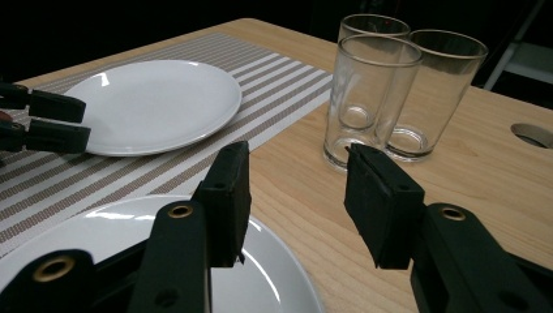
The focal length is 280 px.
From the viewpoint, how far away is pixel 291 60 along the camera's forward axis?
461mm

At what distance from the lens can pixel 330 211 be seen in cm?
23.3

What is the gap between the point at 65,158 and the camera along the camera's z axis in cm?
26.8

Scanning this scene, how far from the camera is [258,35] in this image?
54.2 cm

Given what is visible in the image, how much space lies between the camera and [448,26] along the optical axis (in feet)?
4.657

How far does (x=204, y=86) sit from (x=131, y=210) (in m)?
0.212

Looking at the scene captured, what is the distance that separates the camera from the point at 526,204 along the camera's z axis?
0.247 metres

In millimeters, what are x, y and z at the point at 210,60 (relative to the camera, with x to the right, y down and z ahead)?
(-103, -152, 448)

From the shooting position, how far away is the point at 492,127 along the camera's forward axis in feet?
1.105

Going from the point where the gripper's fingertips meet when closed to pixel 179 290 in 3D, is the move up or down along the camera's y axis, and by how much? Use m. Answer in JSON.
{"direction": "down", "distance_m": 0.016}

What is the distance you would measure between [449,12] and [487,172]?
1.504 metres

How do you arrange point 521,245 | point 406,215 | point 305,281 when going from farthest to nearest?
point 521,245, point 305,281, point 406,215

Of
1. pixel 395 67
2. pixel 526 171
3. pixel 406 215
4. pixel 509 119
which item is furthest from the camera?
pixel 509 119

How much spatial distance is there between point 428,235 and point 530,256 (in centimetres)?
21.5

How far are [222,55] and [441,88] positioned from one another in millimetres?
345

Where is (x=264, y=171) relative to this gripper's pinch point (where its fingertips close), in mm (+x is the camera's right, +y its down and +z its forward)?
(-20, 7, 152)

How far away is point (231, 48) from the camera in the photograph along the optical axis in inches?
19.24

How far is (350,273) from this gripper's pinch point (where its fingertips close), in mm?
117

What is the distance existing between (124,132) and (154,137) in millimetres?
35

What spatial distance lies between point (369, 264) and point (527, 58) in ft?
5.687

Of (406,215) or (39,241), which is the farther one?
(39,241)

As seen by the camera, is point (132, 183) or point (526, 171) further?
point (526, 171)

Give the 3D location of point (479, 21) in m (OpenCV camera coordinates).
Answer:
(0.904, -0.600, 1.248)

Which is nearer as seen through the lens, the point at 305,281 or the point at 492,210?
the point at 305,281

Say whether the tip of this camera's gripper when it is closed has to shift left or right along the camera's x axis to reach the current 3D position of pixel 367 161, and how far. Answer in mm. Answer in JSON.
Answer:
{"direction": "right", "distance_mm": 20}

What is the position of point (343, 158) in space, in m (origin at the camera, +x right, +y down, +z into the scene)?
(0.062, 0.002, 0.257)

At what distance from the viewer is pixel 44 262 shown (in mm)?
55
